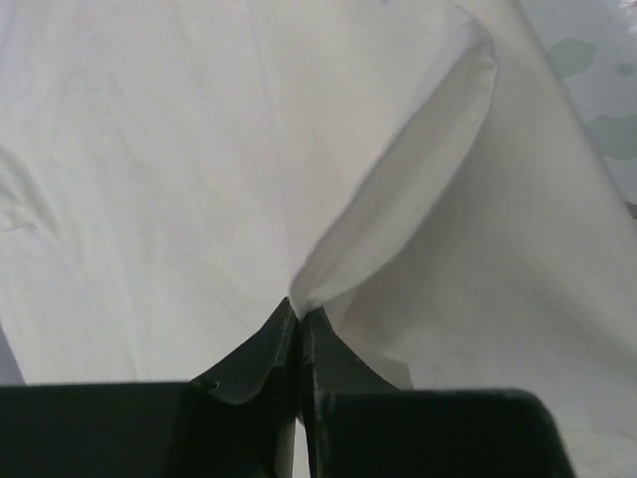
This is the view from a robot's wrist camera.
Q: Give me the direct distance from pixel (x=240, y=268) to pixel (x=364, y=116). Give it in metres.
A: 0.114 metres
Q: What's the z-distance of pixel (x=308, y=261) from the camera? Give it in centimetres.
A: 19.4 centimetres
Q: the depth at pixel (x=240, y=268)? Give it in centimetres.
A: 22.9 centimetres
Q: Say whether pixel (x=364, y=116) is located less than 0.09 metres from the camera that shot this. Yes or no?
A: No
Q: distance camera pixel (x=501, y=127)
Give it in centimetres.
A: 14.9 centimetres
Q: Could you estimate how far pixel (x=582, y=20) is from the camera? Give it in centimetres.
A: 13.0 centimetres
